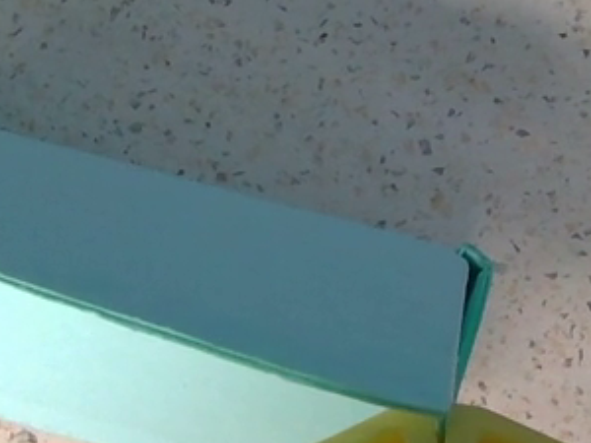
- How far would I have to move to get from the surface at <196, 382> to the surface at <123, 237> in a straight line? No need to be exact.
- 0.02m
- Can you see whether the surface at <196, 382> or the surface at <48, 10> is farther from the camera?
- the surface at <48, 10>
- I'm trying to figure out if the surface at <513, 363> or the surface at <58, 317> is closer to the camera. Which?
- the surface at <58, 317>
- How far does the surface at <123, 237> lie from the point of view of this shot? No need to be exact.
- 0.11m
